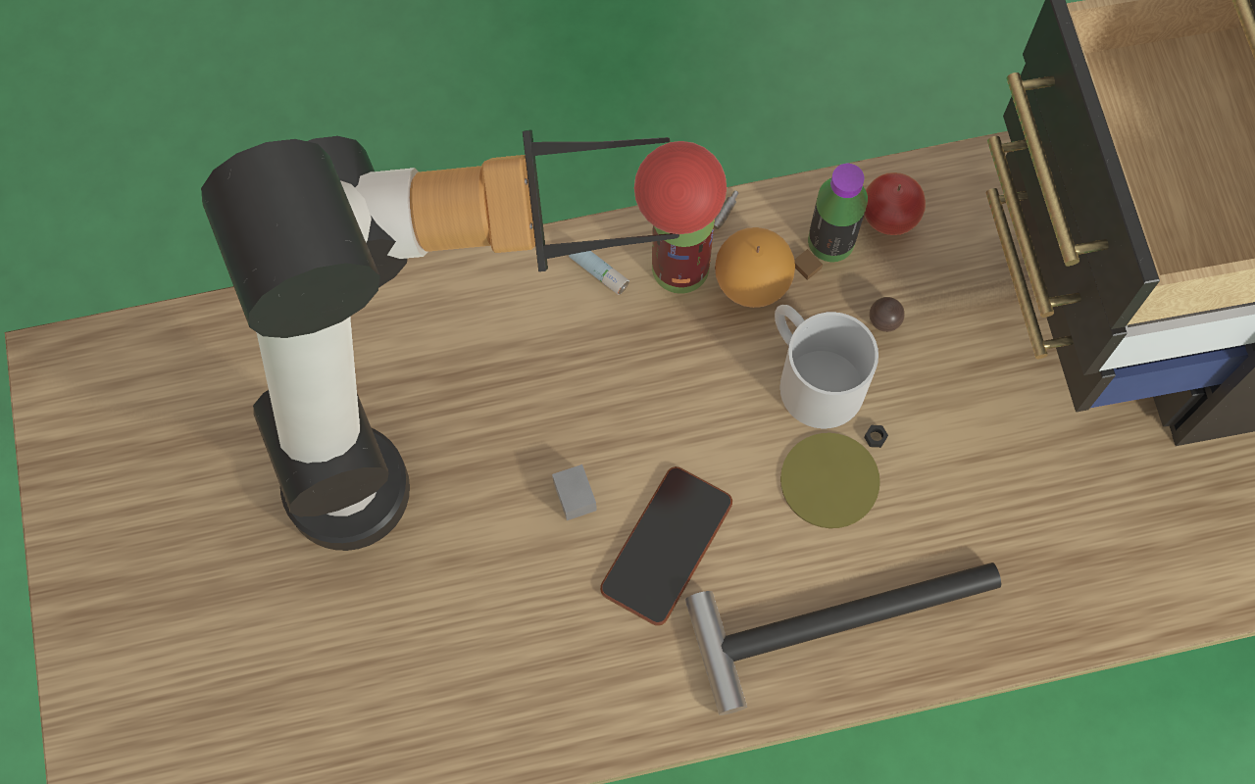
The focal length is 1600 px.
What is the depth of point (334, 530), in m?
1.482
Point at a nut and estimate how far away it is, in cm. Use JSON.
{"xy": [876, 429], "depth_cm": 154.5}
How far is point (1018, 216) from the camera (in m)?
1.335
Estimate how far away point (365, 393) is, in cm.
156.7
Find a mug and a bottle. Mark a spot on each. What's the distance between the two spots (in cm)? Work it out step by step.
Mug: pixel (826, 366), depth ≈ 157.1 cm
Bottle: pixel (838, 214), depth ≈ 152.2 cm
Offset in the image plane ≈ 14.4 cm
Depth offset = 157.1 - 152.2 = 4.9 cm
Total distance = sqrt(offset in the image plane^2 + depth offset^2) = sqrt(14.4^2 + 4.9^2) = 15.2 cm
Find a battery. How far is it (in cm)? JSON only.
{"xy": [601, 270], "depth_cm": 159.3}
